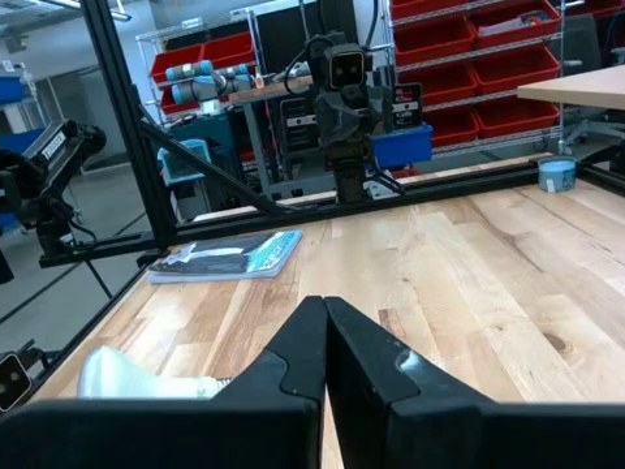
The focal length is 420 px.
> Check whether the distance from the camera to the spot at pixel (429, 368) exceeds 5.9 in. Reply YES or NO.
NO.
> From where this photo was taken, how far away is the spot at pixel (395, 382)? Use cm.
Depth: 6.3 cm.
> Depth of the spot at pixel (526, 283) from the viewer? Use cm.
I'd estimate 44.6 cm.
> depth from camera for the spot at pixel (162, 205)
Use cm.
I'd say 76.7 cm.
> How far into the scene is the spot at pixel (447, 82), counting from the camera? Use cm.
Looks like 278.9 cm.
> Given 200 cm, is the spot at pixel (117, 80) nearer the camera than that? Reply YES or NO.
YES.
